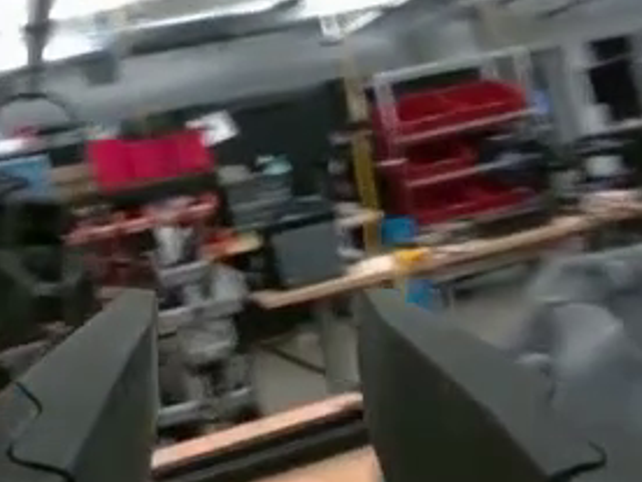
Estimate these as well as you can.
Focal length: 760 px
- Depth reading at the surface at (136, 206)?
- 2.39 metres
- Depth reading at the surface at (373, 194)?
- 5.29 metres
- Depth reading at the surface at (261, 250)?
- 2.59 metres
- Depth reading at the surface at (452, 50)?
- 5.88 metres
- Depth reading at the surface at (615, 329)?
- 0.37 metres
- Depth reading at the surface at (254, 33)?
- 5.50 metres
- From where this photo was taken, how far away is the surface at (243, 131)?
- 5.34 metres
